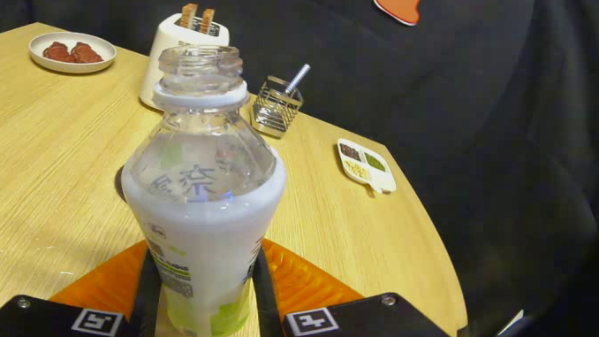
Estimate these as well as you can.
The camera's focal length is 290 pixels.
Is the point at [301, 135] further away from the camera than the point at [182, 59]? Yes.
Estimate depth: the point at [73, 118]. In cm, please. 31.8 cm.
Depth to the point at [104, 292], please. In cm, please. 8.3 cm.
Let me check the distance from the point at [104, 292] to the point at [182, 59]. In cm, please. 10.1 cm.
